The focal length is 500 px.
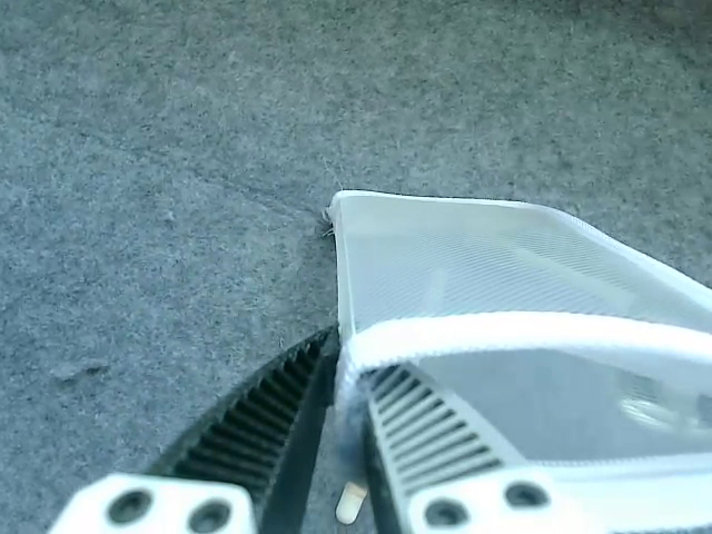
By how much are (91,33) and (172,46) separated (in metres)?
0.054

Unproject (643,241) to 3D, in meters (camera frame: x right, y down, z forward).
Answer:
(0.168, -0.014, 0.296)

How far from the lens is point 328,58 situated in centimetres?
32.1

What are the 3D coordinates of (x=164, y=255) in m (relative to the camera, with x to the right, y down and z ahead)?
(-0.112, -0.006, 0.293)

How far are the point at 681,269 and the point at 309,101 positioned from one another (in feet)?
0.795

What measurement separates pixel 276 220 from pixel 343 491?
15.3 cm

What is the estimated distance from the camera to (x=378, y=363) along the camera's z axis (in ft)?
0.364

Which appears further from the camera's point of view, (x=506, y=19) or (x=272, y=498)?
(x=506, y=19)

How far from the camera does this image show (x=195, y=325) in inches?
11.19

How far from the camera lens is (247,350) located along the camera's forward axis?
0.281 meters

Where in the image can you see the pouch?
(490, 268)

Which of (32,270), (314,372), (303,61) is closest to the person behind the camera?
(314,372)

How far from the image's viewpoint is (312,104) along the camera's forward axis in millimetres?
314

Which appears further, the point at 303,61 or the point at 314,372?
the point at 303,61

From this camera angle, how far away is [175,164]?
305 mm

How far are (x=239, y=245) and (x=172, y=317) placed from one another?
0.055 metres

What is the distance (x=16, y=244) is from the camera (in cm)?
29.4

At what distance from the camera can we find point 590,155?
30.8 centimetres
